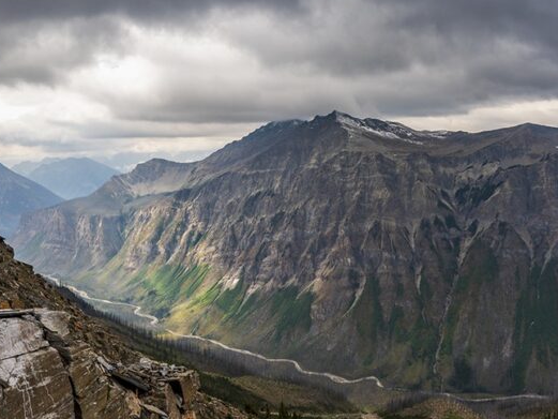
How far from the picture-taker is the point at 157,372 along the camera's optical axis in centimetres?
3275

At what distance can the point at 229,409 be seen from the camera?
182 feet

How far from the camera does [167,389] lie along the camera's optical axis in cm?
2840

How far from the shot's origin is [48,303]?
211 feet

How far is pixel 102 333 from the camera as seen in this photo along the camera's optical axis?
162 ft

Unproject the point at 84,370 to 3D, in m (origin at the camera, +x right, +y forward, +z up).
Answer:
(-5.23, 21.35, -4.81)

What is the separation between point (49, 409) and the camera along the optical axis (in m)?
20.0

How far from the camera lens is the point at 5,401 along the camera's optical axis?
61.5 feet

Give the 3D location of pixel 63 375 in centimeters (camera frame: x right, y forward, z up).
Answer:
(-556, 2060, -475)

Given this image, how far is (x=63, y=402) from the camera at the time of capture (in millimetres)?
20398

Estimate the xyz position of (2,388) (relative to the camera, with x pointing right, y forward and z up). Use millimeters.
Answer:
(-6436, 18789, -4533)

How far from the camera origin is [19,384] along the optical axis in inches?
760
